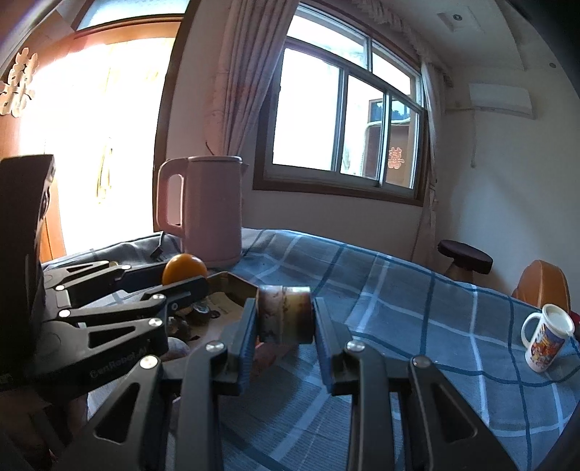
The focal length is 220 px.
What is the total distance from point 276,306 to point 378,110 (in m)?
2.06

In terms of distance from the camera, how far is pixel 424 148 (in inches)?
72.16

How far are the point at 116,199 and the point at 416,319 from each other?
156.7 cm

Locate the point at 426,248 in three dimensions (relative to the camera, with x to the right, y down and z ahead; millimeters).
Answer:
(1572, 7, 2074)

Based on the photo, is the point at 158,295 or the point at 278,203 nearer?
the point at 158,295

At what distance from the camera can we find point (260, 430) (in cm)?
14.4

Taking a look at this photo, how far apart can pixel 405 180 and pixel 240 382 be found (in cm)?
245.9

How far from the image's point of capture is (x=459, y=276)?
1.57 m

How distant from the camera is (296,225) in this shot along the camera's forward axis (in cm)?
141.9

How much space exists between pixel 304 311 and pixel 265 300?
2.1 cm

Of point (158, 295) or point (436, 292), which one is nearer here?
point (158, 295)

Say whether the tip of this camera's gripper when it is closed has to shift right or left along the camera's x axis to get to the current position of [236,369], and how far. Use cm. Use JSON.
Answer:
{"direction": "left", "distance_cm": 1.8}

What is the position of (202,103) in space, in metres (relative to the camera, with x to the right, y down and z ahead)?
(-0.410, -0.736, 0.898)

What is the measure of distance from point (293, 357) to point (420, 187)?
2.38m

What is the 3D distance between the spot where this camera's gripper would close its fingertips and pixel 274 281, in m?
0.29

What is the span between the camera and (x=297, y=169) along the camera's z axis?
1.35 metres

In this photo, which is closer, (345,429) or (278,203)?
(345,429)

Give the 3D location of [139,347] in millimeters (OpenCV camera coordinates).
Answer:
(-65, 45, 77)

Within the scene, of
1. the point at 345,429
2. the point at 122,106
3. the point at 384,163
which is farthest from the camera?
the point at 384,163

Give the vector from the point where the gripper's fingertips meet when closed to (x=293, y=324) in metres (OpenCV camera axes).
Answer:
(0.004, 0.002, -0.023)

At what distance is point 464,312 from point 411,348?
0.523 feet

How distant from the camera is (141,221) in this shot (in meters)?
1.08

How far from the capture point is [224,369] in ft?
0.23

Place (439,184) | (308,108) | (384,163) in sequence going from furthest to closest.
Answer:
(439,184) > (384,163) > (308,108)

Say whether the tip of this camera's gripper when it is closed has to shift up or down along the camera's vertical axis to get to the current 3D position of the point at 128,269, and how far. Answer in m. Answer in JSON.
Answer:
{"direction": "up", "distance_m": 0.020}

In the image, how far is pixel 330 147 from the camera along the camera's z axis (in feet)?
4.80

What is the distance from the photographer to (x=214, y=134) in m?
0.95
